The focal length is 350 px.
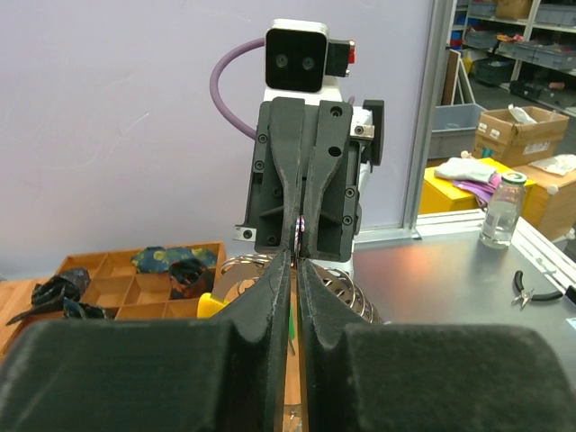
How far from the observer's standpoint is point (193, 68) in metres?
0.648

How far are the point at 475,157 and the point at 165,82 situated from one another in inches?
54.99

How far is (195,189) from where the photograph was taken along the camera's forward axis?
77.7 centimetres

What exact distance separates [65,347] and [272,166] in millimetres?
197

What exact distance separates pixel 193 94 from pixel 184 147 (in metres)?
0.111

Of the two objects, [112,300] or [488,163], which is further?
[488,163]

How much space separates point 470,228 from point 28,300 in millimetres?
1012

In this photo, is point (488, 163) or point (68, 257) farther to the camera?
point (488, 163)

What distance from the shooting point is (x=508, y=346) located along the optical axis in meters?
0.034

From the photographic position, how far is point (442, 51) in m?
0.660

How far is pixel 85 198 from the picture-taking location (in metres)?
0.761

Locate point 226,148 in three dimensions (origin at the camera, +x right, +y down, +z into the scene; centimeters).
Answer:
(-14.1, -14.7, 73.6)

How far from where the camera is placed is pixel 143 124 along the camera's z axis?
692 millimetres

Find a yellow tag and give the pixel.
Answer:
(209, 306)

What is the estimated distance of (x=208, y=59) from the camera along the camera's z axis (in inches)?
25.28

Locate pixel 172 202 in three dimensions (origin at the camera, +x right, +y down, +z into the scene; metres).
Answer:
(-0.272, -0.038, 0.787)

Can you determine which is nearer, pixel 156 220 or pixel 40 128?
pixel 40 128

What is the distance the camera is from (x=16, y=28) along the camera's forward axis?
585mm
